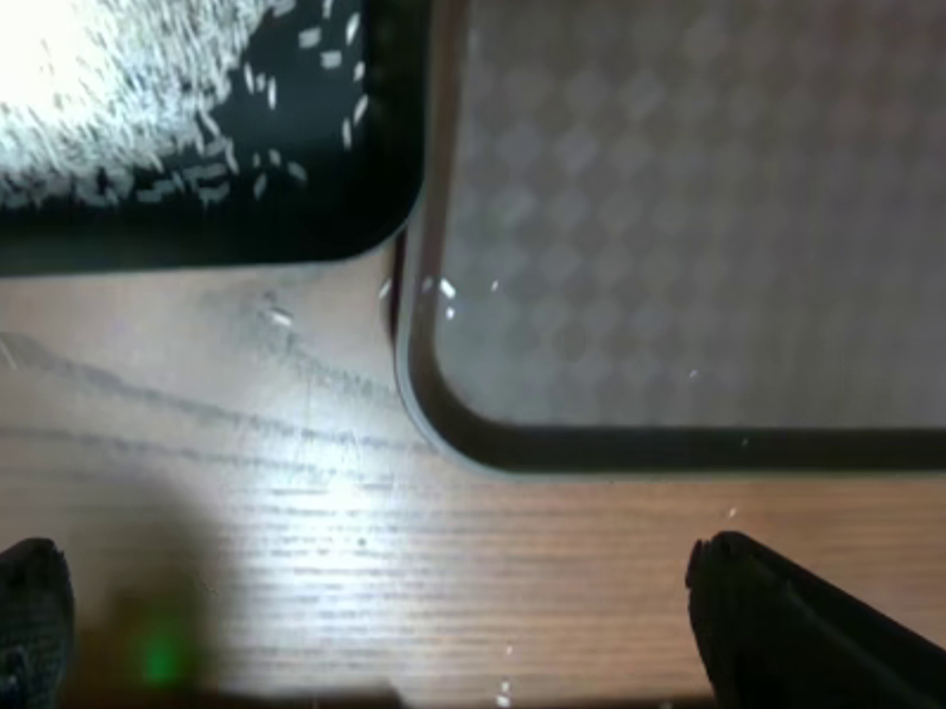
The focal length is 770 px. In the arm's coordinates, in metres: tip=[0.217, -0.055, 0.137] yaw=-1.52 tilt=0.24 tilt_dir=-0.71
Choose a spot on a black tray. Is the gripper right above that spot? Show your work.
Black tray: pixel (318, 219)
Where the gripper would land: (293, 280)
Error right in the image ≈ 0.007 m
Error up in the image ≈ 0.020 m
Image right, in the arm's axes = (cos(yaw), sin(yaw)) = (cos(-1.52), sin(-1.52)) = (0.051, -0.999)
Image up, in the arm's axes = (-sin(yaw), cos(yaw)) = (0.999, 0.051)
Move = error right × image right + error up × image up = 0.007 × (0.051, -0.999) + 0.020 × (0.999, 0.051) = (0.020, -0.006) m
New position = tip + move = (0.217, -0.055) + (0.020, -0.006) = (0.237, -0.061) m
Length of the move = √(0.020² + (-0.006)²) = 0.021 m
Lined up (within 0.02 m)? 0.021 ≥ 0.02, so no
